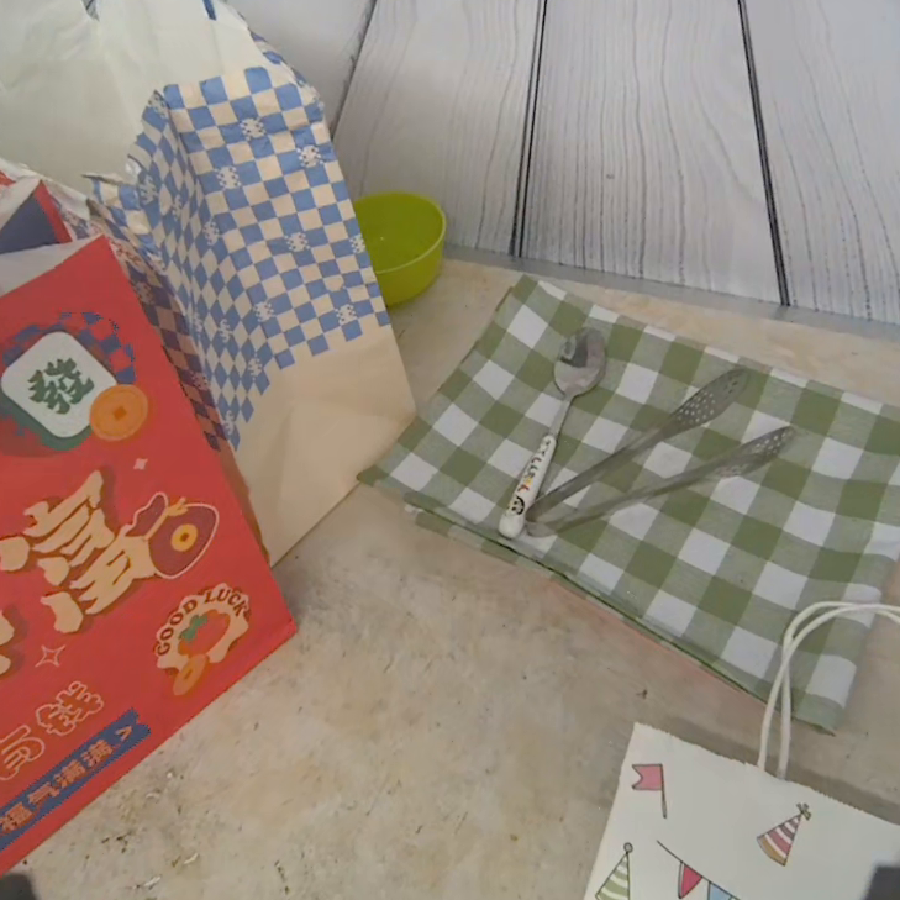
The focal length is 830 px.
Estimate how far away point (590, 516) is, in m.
0.51
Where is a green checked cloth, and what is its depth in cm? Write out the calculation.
Pixel: (711, 559)
Edges: (463, 359), (888, 580)
Size in the image = √((888 − 463)² + (580 − 359)²) = 479 px
Physical size ≈ 30.2 cm
Depth = focal length × physical size / size in the image = 830 × 30.2 / 479 = 52.3 cm
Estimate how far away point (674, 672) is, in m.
0.45
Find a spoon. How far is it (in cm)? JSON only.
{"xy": [579, 363], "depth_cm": 58.6}
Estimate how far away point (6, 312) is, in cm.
31.3
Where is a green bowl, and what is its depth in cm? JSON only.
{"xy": [406, 266], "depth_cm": 63.5}
